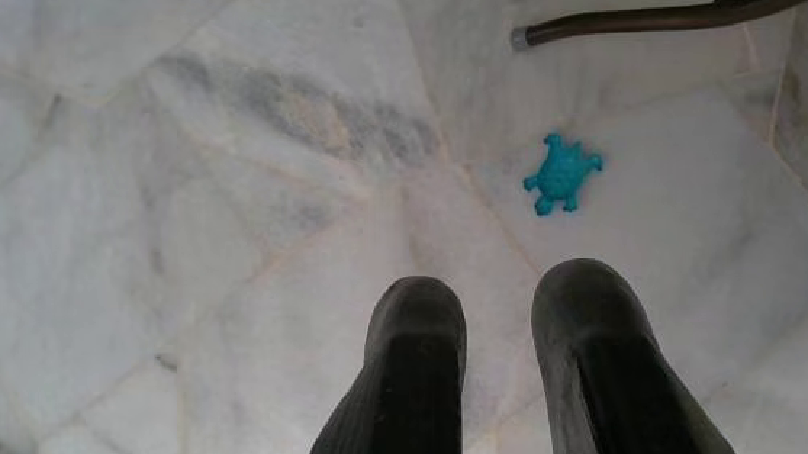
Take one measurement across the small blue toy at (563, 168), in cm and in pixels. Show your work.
Physical span ≈ 9.4 cm
Edges: (536, 211), (581, 142)
Span in pixels = sqrt((581 - 536)^2 + (211 - 142)^2) = 82 px
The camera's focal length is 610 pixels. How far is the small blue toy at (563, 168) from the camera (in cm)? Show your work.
Distance from the camera = focal length * physical span / span in pixels = 610 * 9.4 / 82 = 69.9 cm
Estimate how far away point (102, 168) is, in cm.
81.7
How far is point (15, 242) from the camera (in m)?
0.835
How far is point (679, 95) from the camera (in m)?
0.683
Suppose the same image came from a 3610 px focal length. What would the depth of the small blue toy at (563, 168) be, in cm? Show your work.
Distance from the camera = focal length * physical span / span in pixels = 3610 * 9.4 / 82 = 413.8 cm
